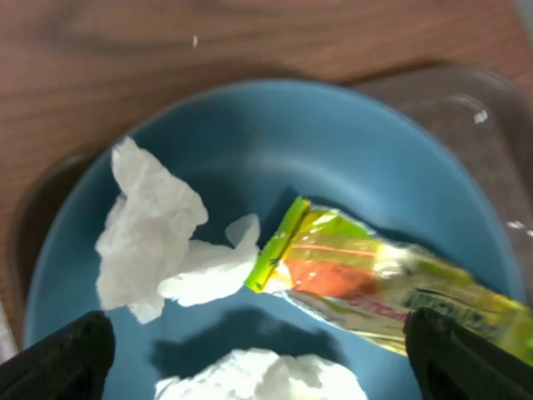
fingertips → the green-and-yellow wrapper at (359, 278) - 9.8 cm
finger-to-dark blue plate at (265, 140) gap - 11.4 cm
the white tissue at (159, 266) horizontal side vs hand - left
